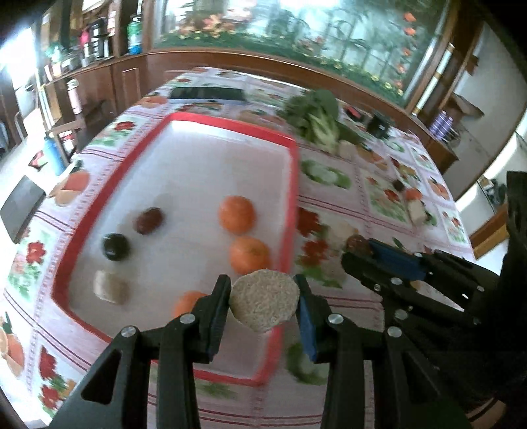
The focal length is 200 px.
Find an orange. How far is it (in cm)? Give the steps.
Location: (249, 253)
Opposite edges: (229, 258), (268, 248)
Span in the image = √((268 − 229)² + (258 − 248)²) = 40 px
Actual span ≈ 3.3 cm
Depth = focal length × actual span ÷ span in the image = 200 × 3.3 ÷ 40 = 16.5 cm
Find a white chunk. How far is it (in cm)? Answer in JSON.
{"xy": [108, 288], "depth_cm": 12.4}
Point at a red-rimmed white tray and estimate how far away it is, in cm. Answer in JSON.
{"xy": [193, 161], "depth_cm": 23.9}
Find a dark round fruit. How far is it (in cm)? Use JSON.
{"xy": [116, 246], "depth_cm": 14.4}
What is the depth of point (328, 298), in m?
0.18
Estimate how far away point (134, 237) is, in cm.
17.1
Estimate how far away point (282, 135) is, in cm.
26.4
